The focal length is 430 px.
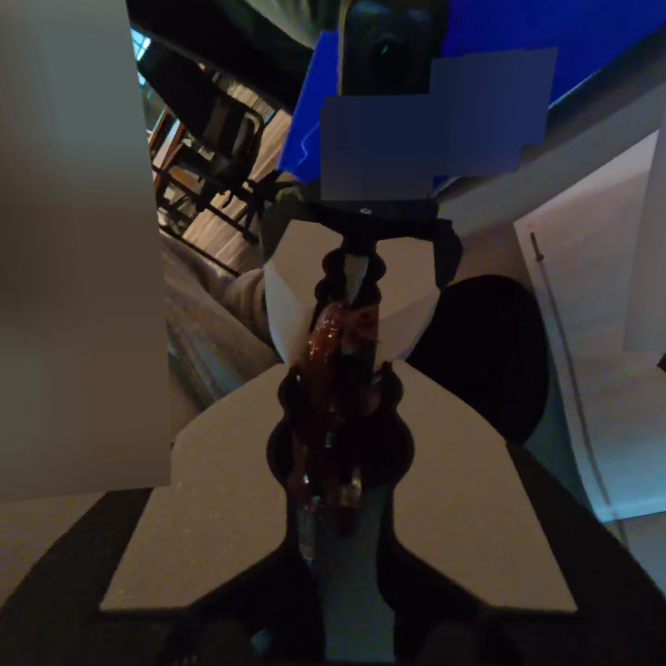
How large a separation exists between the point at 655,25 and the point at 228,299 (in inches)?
12.94

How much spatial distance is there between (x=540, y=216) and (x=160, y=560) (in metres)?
0.289

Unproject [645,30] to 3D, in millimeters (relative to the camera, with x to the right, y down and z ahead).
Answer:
(179, -167, 275)

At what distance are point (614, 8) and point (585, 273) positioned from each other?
149 millimetres

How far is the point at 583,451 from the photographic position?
18.5 cm

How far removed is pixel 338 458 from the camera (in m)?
0.121

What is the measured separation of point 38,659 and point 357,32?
0.231m

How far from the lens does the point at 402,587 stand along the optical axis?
65 mm

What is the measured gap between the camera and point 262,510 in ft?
0.241

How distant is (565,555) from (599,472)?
0.452ft

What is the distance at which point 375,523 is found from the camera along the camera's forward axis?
261mm

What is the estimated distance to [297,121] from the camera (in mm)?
408

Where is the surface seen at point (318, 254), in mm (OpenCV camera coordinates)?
(-6, -29, 187)

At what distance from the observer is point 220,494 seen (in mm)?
77

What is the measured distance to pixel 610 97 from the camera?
0.949 ft

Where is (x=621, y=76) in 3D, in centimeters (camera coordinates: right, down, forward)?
(17.7, -15.1, 29.1)

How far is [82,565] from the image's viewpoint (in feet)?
0.209
